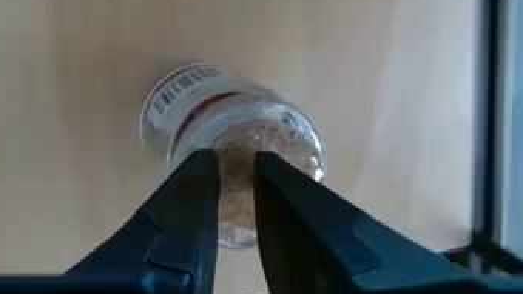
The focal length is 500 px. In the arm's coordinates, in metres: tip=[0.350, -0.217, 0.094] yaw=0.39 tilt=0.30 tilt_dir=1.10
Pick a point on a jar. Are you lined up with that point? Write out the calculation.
Jar: pixel (212, 111)
Spot straight below the gripper: (225, 159)
Offset right in the picture ≈ 0.000 m
Offset up in the picture ≈ 0.009 m
Picture right, in the arm's axes = (cos(yaw), sin(yaw)) = (cos(0.39), sin(0.39)) = (0.925, 0.380)
Picture up, in the arm's axes = (-sin(yaw), cos(yaw)) = (-0.380, 0.925)
Move = offset right × picture right + offset up × picture up = 0.000 × (0.925, 0.380) + 0.009 × (-0.380, 0.925) = (-0.003, 0.008) m
New position = tip + move = (0.350, -0.217) + (-0.003, 0.008) = (0.347, -0.209) m
Length of the move = √((-0.003)² + 0.008²) = 0.009 m
Lined up (within 0.02 m)? 0.009 < 0.02, so yes
